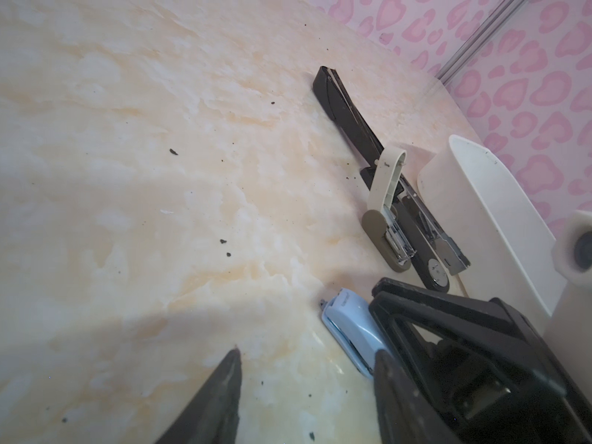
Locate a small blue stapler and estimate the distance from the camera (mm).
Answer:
(352, 330), 162 mm

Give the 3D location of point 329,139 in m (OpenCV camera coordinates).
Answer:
(0.041, -0.092, 0.294)

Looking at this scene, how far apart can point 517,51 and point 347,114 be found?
661 millimetres

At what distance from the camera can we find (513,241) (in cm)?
34.9

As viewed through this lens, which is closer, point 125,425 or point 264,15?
point 125,425

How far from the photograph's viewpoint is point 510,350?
119mm

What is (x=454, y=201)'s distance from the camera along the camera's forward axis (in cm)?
28.1

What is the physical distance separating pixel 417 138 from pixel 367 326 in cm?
37.6

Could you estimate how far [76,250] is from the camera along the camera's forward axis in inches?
5.25

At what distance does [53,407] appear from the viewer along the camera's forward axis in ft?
0.346

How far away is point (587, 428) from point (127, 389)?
20.4cm

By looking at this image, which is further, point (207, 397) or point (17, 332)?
point (17, 332)

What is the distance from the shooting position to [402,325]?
15.2cm

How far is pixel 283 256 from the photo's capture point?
189 millimetres

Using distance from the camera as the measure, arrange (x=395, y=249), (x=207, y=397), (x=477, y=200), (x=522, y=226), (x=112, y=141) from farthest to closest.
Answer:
(x=522, y=226) > (x=477, y=200) > (x=395, y=249) > (x=112, y=141) > (x=207, y=397)

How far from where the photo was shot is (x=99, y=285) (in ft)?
0.429

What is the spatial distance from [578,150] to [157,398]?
32.91 inches

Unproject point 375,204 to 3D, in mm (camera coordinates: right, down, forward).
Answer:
(75, -16, 230)
